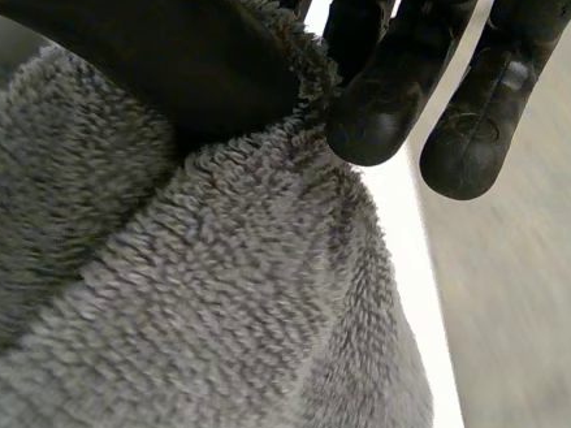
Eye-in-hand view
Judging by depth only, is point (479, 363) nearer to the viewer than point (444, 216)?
Yes

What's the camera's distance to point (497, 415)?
It's roughly 59.3 cm from the lens.

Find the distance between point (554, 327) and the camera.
Around 59.3 cm.

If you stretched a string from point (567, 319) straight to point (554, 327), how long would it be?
About 1.7 cm, straight-line.

